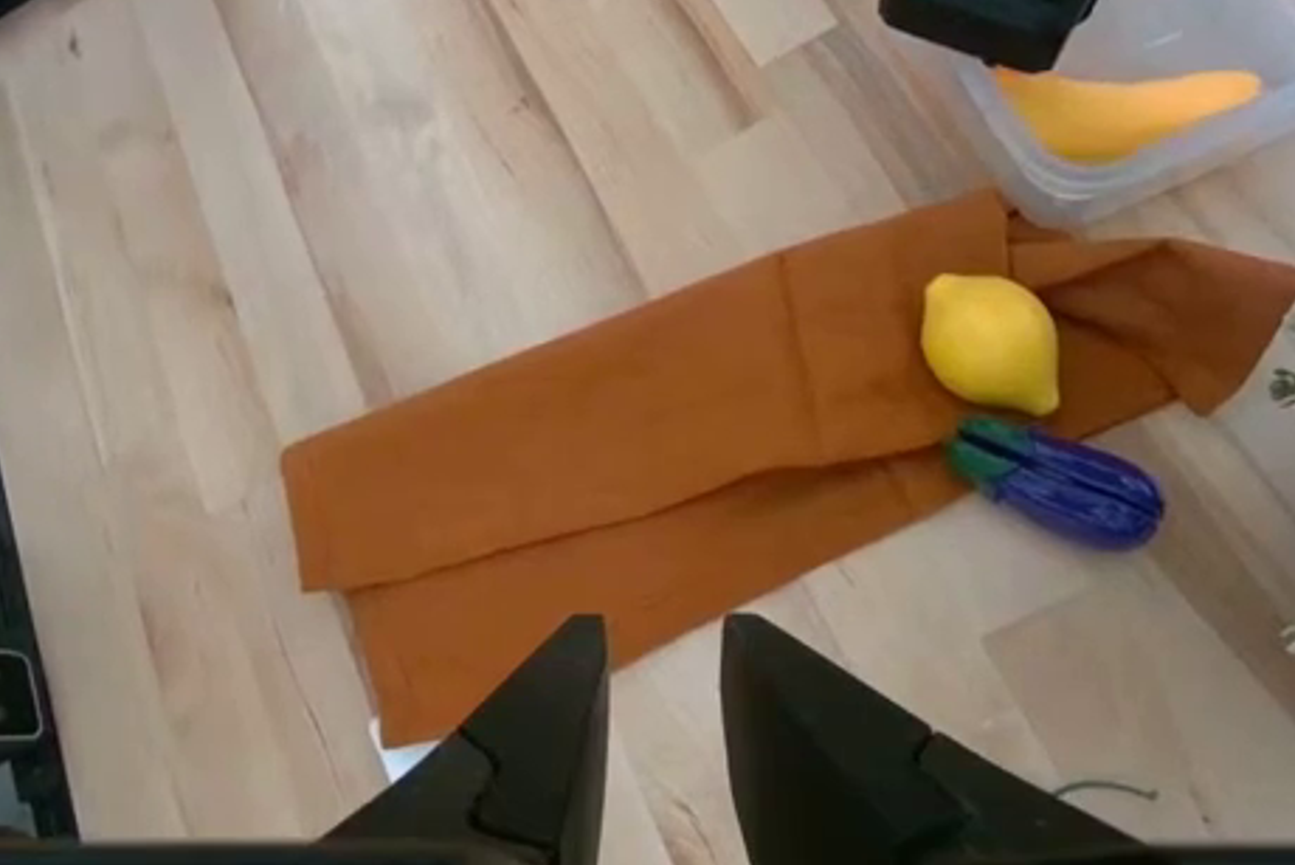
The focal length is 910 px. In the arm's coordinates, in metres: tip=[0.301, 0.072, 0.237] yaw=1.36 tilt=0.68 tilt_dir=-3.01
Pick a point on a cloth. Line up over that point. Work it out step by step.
Cloth: pixel (626, 477)
Where the gripper would land: (790, 726)
Offset right in the picture ≈ -0.061 m
Offset up in the picture ≈ 0.099 m
Picture right, in the arm's axes = (cos(yaw), sin(yaw)) = (cos(1.36), sin(1.36)) = (0.209, 0.978)
Picture up, in the arm's axes = (-sin(yaw), cos(yaw)) = (-0.978, 0.209)
Move = offset right × picture right + offset up × picture up = -0.061 × (0.209, 0.978) + 0.099 × (-0.978, 0.209) = (-0.110, -0.039) m
Target = tip + move = (0.301, 0.072) + (-0.110, -0.039) = (0.191, 0.033) m
Distance to move = √((-0.110)² + (-0.039)²) = 0.117 m
Lined up before the move (within 0.02 m)? 0.117 ≥ 0.02, so no
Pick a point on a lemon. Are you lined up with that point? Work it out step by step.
Lemon: pixel (986, 322)
Where the gripper would land: (790, 726)
Offset right in the picture ≈ 0.079 m
Offset up in the picture ≈ 0.141 m
Picture right, in the arm's axes = (cos(yaw), sin(yaw)) = (cos(1.36), sin(1.36)) = (0.209, 0.978)
Picture up, in the arm's axes = (-sin(yaw), cos(yaw)) = (-0.978, 0.209)
Move = offset right × picture right + offset up × picture up = 0.079 × (0.209, 0.978) + 0.141 × (-0.978, 0.209) = (-0.121, 0.107) m
Target = tip + move = (0.301, 0.072) + (-0.121, 0.107) = (0.180, 0.179) m
Distance to move = √((-0.121)² + 0.107²) = 0.162 m
Lined up (within 0.02 m)? 0.162 ≥ 0.02, so no
